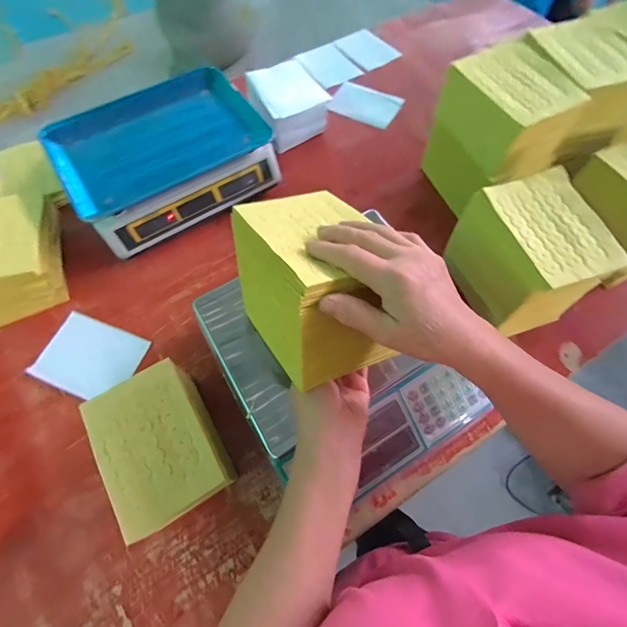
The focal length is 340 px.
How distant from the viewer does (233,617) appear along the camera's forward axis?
0.885ft

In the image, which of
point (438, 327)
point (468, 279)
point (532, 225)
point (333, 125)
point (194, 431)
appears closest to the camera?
point (438, 327)

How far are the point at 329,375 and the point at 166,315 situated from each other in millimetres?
338

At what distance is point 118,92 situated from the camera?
2.071 meters

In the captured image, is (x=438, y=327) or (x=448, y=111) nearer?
(x=438, y=327)

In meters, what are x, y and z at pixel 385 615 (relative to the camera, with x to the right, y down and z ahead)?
(0.047, 0.196, 0.220)

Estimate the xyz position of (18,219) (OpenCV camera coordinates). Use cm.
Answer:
(-45.1, -14.5, 51.9)

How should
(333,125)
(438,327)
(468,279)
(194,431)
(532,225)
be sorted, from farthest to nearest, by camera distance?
1. (333,125)
2. (468,279)
3. (532,225)
4. (194,431)
5. (438,327)

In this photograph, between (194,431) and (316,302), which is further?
(194,431)

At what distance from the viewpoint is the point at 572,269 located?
406 millimetres

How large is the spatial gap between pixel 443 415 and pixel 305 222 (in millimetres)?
297

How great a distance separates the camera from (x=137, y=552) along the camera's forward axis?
416 millimetres

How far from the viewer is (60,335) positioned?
0.529 metres

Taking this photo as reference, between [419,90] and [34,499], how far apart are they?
1.049m

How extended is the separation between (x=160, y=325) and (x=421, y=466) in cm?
43.7

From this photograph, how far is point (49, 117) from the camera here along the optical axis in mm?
2039

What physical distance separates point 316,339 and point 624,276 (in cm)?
55.0

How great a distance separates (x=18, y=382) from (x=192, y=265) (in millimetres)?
306

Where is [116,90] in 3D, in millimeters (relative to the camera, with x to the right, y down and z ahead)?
(-1203, -1360, 2070)

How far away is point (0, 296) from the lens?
0.500 meters

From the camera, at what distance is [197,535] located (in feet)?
1.394

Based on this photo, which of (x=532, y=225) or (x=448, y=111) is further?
(x=448, y=111)

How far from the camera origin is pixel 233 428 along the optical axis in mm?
489
